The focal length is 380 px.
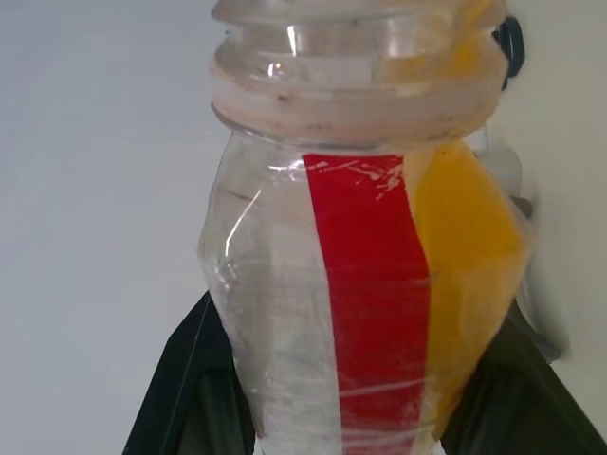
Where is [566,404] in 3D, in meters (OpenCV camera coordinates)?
(0.042, 0.027, 0.059)

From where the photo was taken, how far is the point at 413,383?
2.46 inches

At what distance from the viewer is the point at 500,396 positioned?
0.062 meters

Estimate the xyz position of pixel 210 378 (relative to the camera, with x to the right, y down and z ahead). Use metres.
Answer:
(-0.015, 0.024, 0.061)

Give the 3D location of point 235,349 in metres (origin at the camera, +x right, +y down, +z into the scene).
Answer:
(-0.012, 0.021, 0.067)

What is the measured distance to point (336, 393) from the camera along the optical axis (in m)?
0.064

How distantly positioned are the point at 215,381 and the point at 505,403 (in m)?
0.048

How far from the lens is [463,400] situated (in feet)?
0.220

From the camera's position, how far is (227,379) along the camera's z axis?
64 millimetres

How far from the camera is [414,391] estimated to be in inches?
2.49

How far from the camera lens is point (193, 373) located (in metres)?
0.060

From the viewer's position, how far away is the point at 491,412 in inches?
2.49

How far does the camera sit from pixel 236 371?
67mm
